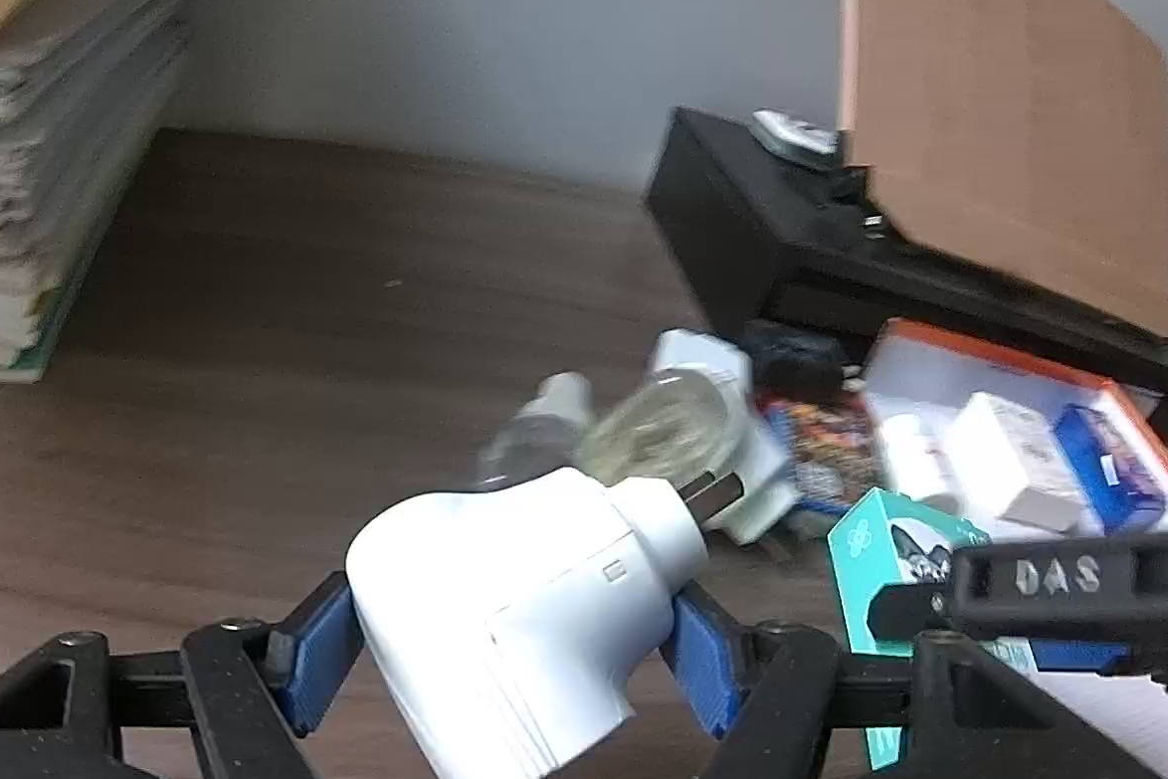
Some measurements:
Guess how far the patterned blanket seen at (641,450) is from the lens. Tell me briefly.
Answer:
I don't see the patterned blanket anywhere in the frame.
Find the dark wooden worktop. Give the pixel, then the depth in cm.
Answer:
(278,336), 31.2 cm
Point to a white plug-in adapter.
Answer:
(515,617)
